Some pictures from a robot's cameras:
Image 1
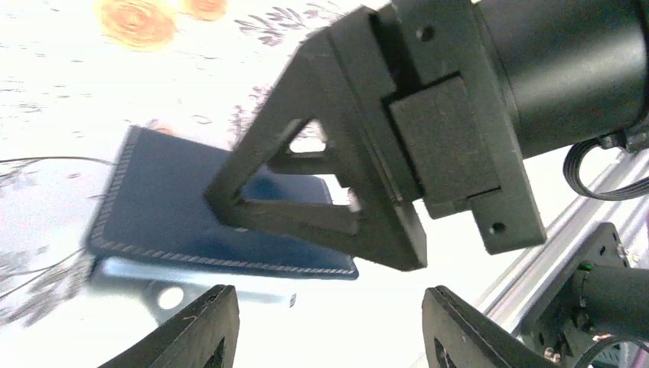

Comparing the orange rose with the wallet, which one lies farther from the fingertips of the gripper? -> The orange rose.
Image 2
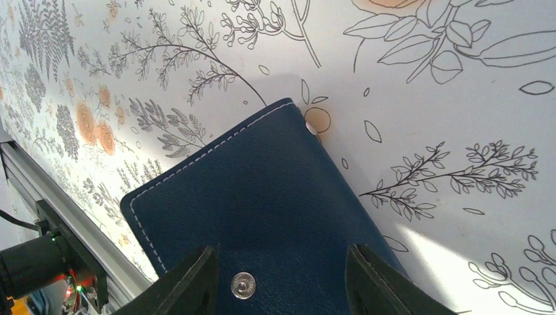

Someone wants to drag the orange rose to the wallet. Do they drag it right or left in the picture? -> Right.
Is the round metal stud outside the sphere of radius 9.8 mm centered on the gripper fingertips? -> Yes.
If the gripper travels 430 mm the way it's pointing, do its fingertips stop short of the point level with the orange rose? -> No.
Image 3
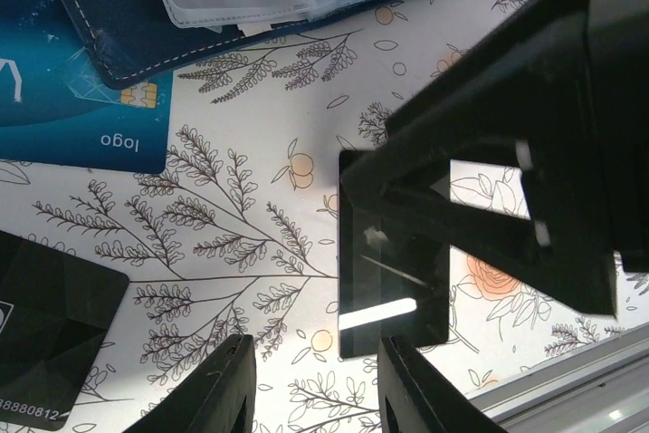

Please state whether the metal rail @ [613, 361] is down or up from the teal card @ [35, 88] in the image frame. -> Down.
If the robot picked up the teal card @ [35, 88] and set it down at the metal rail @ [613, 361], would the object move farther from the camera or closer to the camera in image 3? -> Farther.
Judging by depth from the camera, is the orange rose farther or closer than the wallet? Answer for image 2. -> Farther.
